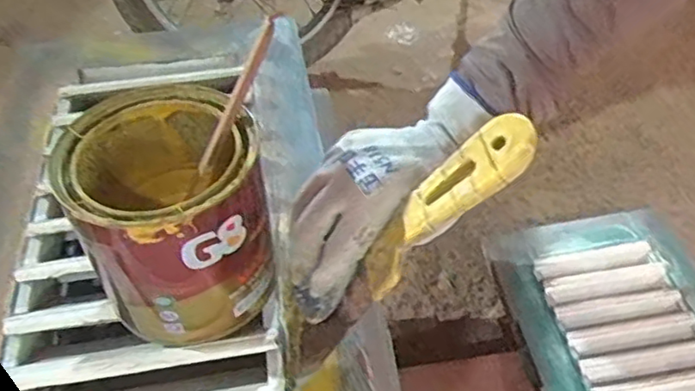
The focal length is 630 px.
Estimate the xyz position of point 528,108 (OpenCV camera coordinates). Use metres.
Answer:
(0.104, -0.050, 0.364)

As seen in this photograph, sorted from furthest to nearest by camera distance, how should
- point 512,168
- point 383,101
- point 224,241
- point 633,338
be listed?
1. point 383,101
2. point 633,338
3. point 224,241
4. point 512,168

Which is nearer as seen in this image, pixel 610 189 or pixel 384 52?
pixel 610 189

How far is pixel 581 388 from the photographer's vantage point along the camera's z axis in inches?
30.20

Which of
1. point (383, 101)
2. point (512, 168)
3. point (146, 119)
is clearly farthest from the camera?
point (383, 101)

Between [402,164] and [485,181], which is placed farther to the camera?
[402,164]

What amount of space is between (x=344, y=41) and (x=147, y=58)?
850 mm

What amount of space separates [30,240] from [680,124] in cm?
118.8

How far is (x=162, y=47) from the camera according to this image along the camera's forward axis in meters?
0.626

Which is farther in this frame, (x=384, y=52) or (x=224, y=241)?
(x=384, y=52)

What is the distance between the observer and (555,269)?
2.933 feet

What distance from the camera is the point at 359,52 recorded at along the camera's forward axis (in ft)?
4.718

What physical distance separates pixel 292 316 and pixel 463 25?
1.266 meters

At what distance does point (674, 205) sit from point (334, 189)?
0.941m

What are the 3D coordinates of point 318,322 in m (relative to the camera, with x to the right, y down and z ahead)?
(-0.017, 0.076, 0.382)

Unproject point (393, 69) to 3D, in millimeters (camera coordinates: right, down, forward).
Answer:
(103, -282, 1421)

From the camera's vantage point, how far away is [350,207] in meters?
0.360

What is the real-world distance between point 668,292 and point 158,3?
41.27 inches

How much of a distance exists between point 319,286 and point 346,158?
0.077 meters

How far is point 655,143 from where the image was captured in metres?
1.207

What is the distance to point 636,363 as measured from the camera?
0.790 meters

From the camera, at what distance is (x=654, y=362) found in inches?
31.17

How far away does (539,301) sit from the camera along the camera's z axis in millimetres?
861
